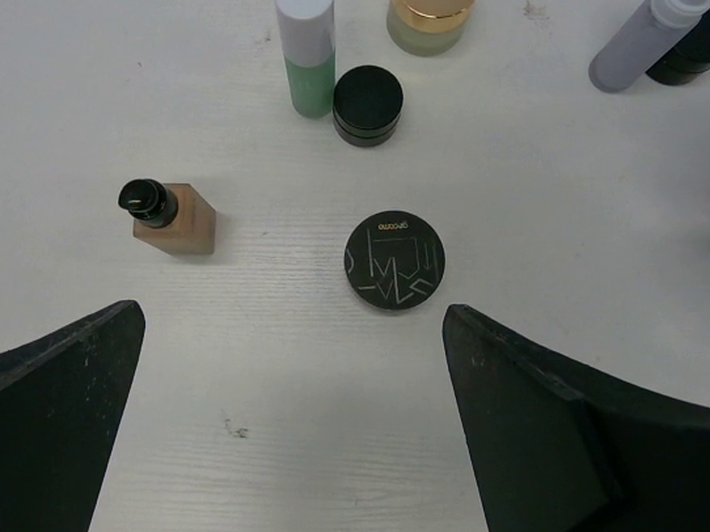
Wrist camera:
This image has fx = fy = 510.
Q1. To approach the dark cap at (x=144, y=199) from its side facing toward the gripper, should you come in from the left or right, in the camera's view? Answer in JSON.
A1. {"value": "right"}

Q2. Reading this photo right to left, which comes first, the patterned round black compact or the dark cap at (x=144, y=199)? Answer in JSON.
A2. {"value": "the patterned round black compact"}

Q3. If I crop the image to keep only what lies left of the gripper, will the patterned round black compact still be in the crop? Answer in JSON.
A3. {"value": "no"}

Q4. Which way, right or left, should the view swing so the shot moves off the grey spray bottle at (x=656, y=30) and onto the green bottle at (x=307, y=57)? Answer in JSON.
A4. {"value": "left"}

